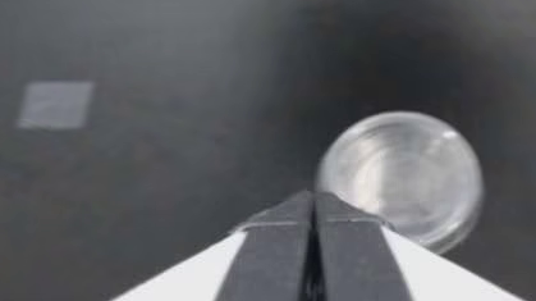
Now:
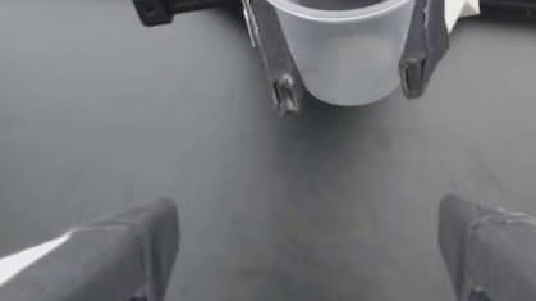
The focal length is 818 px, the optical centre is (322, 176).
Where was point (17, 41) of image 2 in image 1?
out of view
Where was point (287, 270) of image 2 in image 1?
[353, 2]
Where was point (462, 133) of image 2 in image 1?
out of view
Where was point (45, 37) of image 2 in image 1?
out of view
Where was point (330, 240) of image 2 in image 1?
out of view
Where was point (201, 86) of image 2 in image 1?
out of view
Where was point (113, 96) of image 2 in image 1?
out of view
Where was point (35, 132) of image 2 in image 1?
out of view
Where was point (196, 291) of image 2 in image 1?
[245, 39]
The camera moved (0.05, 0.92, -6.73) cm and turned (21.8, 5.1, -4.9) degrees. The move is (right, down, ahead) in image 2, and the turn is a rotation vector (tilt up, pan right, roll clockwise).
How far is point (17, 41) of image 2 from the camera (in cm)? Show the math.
Same point in image 1: out of view, so can't triangulate
Depth by eye ~ 49.0 cm
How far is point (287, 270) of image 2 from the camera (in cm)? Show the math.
Same point in image 1: (353, 2)
Lens distortion: small
Corrected for the turn = (353, 2) rotated by (-21.8, -5.1, 4.9) degrees = (281, 317)
Disparity in y = 317 - 270 = 47 px
Pixels from centre = 317 - 176 = 141 px
Depth = (focal length * move down - pixels from centre * move ahead) / disparity = (818 * 0.92 - 141 * (-6.73)) / 47 = (752.56 - (-948.93)) / 47 = 1701.49 / 47 = 36.2 cm
